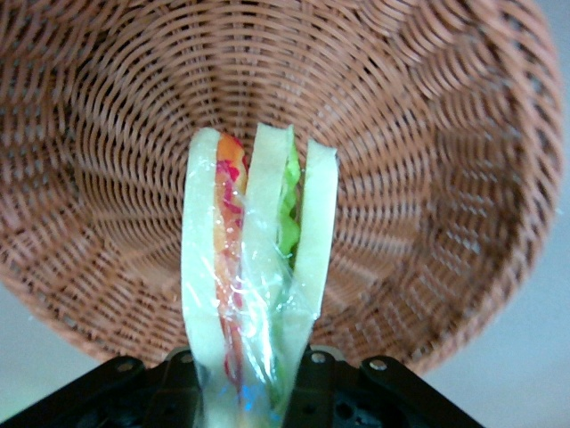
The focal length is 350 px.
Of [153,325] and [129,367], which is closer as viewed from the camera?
[129,367]

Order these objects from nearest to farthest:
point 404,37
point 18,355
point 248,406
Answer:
point 248,406, point 404,37, point 18,355

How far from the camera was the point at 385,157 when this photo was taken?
186mm

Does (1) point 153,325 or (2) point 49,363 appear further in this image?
(2) point 49,363

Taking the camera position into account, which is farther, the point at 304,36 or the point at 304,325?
the point at 304,36

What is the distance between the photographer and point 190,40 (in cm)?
16.5

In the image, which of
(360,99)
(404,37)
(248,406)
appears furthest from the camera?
(360,99)

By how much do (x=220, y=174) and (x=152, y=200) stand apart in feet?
0.36

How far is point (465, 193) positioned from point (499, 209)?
0.78 inches

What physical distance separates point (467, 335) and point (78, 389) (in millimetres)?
187

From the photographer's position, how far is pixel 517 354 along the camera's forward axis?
28.1cm

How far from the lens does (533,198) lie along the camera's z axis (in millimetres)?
148

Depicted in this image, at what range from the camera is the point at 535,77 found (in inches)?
4.98

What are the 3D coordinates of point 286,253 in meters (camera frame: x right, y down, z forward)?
(0.000, 0.012, 0.116)

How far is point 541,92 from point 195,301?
0.480 feet

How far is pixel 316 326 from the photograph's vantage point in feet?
0.83

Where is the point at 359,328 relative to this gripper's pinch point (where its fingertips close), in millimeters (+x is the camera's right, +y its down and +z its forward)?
(62, 23, 74)

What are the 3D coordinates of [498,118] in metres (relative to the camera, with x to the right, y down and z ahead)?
(0.088, -0.042, 0.143)

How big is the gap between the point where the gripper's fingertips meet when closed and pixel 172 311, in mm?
118

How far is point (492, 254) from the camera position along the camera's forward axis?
0.17m

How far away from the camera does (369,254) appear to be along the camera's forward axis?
0.719ft

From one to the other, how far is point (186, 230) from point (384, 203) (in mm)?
125

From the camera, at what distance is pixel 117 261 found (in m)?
0.24

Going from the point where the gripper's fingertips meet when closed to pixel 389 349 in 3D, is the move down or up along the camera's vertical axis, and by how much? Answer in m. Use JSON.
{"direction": "down", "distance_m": 0.031}

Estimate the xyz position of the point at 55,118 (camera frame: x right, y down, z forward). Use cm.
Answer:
(-12.6, -5.5, 18.7)

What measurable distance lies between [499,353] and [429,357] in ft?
0.40

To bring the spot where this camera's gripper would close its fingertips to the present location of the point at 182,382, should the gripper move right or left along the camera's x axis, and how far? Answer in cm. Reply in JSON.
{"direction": "left", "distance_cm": 2.0}
